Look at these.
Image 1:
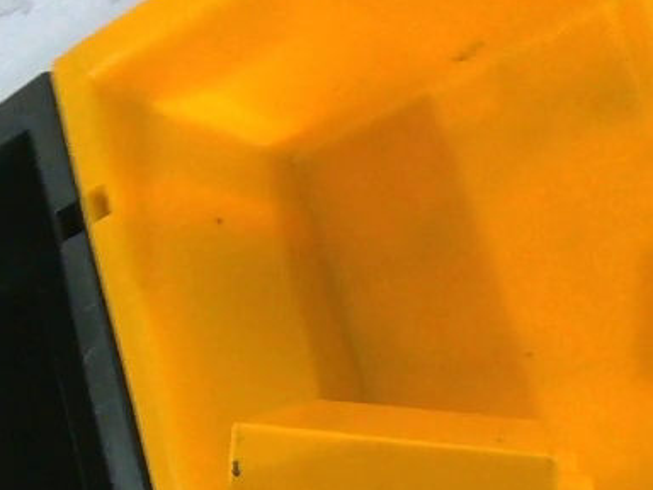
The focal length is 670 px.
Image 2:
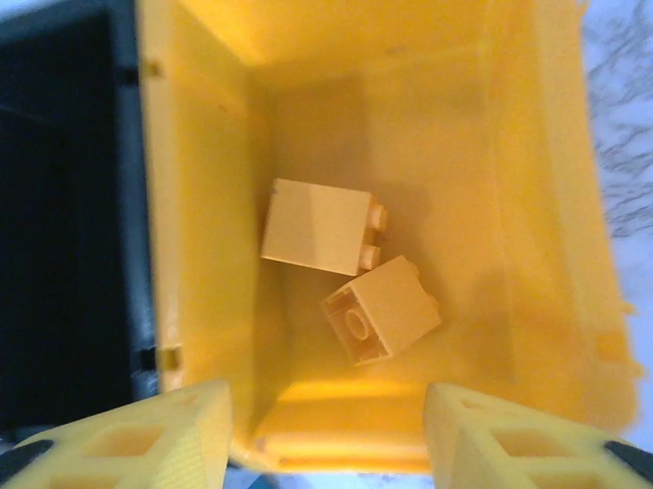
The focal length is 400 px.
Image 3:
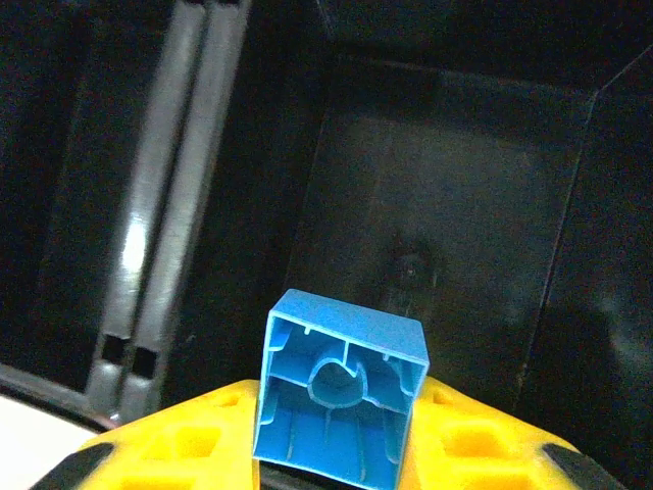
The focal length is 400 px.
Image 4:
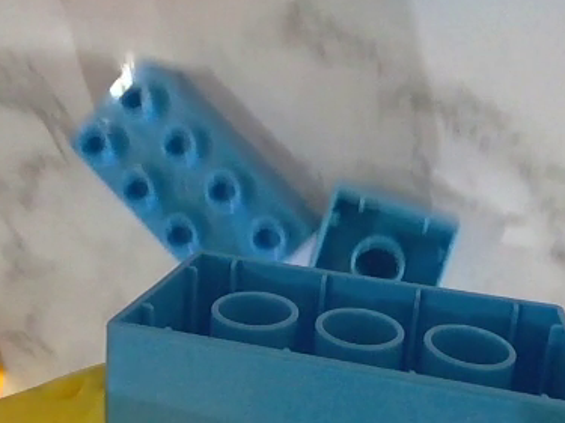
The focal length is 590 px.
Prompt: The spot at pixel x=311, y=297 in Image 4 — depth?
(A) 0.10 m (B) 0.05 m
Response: (A)

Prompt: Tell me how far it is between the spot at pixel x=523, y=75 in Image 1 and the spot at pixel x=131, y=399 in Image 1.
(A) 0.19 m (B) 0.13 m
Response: (B)

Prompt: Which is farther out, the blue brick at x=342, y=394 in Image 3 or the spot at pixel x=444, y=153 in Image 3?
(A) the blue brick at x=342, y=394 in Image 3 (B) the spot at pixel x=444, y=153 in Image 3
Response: (B)

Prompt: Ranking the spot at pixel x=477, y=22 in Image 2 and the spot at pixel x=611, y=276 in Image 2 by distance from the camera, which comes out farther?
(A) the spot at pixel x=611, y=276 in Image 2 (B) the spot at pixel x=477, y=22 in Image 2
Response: (B)

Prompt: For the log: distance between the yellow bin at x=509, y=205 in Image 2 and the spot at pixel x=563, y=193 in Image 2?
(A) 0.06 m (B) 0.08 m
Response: (A)

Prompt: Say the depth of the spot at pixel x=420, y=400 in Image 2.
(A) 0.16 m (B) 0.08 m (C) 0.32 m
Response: (A)

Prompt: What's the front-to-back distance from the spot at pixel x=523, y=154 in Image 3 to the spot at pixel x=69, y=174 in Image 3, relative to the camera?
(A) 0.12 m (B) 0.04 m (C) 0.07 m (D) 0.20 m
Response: (B)

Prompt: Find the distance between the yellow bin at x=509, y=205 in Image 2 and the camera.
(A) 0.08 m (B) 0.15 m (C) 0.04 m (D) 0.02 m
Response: (B)

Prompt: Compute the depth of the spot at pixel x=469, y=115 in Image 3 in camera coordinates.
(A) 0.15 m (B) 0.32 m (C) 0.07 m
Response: (A)

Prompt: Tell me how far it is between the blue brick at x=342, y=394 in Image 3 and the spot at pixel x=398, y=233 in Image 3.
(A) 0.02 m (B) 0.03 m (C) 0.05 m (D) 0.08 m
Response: (D)

